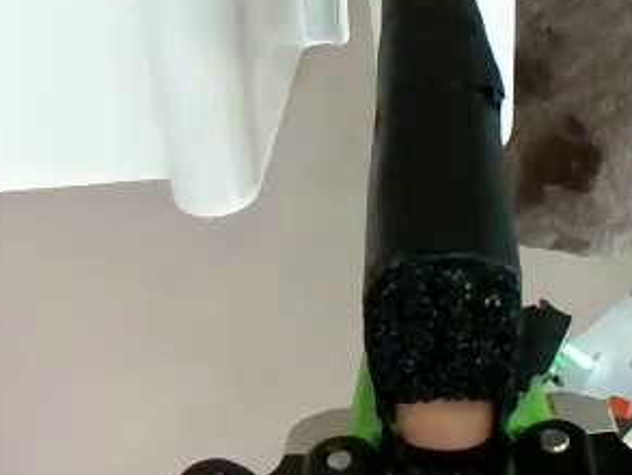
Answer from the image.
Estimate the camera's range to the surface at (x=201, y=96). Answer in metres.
0.199
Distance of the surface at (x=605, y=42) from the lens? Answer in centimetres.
34.2
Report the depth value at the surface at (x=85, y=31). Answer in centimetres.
19.9
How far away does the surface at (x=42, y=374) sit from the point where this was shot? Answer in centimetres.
30.0
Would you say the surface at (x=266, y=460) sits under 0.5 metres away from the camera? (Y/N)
Y
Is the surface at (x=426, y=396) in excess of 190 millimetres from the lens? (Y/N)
N
